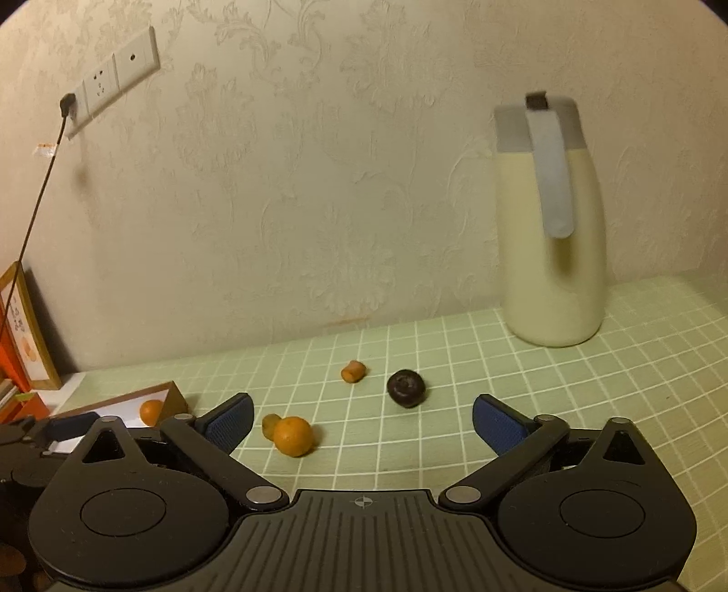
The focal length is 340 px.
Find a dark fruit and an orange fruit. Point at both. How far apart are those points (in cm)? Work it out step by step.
Dark fruit: at (405, 385), depth ≈ 33.1 cm
Orange fruit: at (291, 434), depth ≈ 29.8 cm
Difference in the image plane ≈ 11.6 cm
Depth difference = 33.1 - 29.8 = 3.3 cm
Straight-line distance = √(difference in the image plane² + depth difference²) = √(11.6² + 3.3²) = 12.1 cm
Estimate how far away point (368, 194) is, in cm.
42.7
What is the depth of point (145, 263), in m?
0.507
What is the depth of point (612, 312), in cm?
36.7
